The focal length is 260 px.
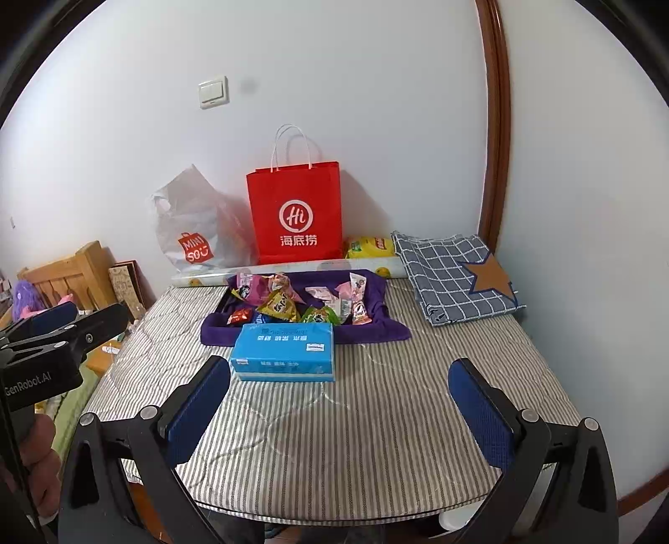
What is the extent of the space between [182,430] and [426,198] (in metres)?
0.77

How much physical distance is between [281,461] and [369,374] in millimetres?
194

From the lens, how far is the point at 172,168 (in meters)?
0.61

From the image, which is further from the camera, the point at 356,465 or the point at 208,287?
the point at 208,287

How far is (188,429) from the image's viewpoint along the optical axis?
2.65 inches

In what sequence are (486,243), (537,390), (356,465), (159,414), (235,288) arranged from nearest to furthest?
(159,414) < (356,465) < (537,390) < (235,288) < (486,243)

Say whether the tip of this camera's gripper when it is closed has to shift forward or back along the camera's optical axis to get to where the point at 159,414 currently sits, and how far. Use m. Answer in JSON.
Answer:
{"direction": "back", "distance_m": 0.067}

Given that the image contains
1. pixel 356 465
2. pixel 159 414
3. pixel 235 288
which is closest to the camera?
pixel 159 414

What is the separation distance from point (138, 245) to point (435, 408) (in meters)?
1.04

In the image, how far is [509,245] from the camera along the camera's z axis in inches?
25.08

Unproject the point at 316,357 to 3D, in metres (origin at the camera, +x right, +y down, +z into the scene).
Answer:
(-0.033, 0.103, 0.356)

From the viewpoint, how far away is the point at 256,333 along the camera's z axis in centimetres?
39.5

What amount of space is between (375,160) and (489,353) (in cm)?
55.1

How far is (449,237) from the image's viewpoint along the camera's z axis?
698 mm

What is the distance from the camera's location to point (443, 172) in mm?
657

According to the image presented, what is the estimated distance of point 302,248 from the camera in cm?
65.9

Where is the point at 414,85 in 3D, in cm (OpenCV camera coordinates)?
(19.9, -53.5, 51.7)

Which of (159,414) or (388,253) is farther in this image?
(388,253)

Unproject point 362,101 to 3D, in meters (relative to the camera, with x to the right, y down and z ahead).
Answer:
(0.060, -0.479, 0.549)

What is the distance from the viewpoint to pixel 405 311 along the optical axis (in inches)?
20.90

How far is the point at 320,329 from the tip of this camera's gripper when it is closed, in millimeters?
278

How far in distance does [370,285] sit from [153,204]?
578 millimetres

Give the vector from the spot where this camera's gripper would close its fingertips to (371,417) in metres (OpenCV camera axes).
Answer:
(0.043, 0.148, 0.196)

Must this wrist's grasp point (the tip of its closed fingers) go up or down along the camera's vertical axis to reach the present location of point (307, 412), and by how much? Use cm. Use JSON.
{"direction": "down", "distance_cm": 14.4}

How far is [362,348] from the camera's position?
17.51 inches

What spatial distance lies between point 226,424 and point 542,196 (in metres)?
0.79

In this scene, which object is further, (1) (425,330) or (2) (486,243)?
(2) (486,243)
